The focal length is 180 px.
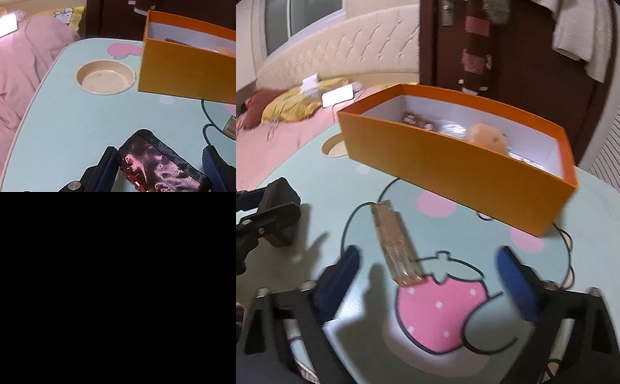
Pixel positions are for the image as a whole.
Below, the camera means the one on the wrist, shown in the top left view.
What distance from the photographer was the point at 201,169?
0.13m

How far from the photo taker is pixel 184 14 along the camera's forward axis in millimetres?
705

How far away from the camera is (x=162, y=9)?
2.291 ft

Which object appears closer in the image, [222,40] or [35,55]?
[222,40]

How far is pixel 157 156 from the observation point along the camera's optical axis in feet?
0.30

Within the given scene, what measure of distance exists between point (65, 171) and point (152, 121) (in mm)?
95

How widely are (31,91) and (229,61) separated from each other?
37.4cm

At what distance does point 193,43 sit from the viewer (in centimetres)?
26.9

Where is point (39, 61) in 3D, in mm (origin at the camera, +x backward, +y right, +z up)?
(-448, -216, 92)

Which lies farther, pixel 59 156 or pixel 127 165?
pixel 59 156

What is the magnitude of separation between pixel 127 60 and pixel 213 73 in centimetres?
12.8

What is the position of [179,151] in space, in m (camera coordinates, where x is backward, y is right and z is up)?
(-0.145, 0.053, -0.049)

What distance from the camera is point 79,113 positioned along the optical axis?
0.18 meters

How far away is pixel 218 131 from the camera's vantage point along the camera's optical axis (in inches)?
6.40

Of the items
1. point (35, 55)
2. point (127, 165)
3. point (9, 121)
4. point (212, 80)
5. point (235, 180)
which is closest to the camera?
point (235, 180)

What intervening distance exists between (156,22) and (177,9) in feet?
1.80

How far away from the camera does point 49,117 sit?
0.17 metres
